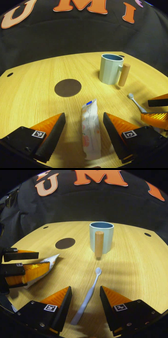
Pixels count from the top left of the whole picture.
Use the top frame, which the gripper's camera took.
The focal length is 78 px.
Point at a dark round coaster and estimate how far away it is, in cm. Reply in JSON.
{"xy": [68, 87], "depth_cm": 26.2}
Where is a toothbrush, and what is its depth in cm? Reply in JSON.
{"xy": [136, 102], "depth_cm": 19.7}
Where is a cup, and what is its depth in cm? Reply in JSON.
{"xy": [110, 68], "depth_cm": 22.4}
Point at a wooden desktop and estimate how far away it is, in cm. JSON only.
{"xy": [25, 99], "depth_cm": 21.4}
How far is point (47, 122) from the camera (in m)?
0.10
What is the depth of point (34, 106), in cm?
19.7
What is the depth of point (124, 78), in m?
0.21
